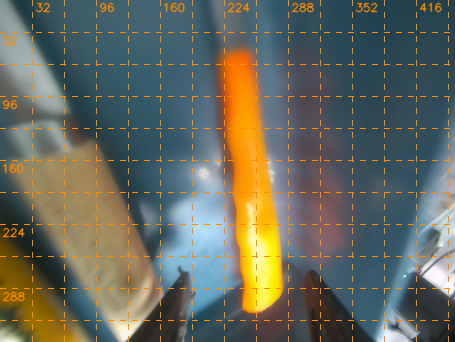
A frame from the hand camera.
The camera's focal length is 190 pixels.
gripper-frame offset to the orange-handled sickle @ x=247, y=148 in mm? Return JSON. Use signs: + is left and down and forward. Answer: {"left_mm": 0, "down_mm": -56, "forward_mm": 21}
